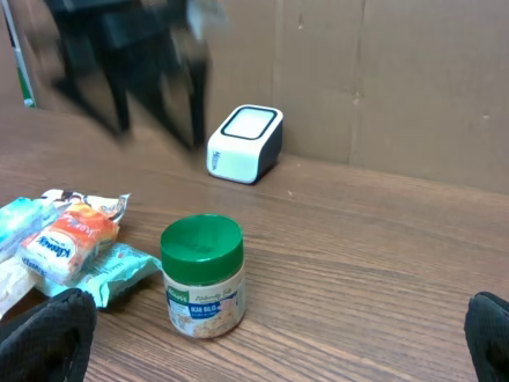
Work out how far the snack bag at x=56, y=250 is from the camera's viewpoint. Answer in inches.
12.6 inches from the camera.
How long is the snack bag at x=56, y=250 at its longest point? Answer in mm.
My estimate is 73 millimeters.
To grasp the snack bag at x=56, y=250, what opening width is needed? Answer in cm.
Maybe 4.6 centimeters.
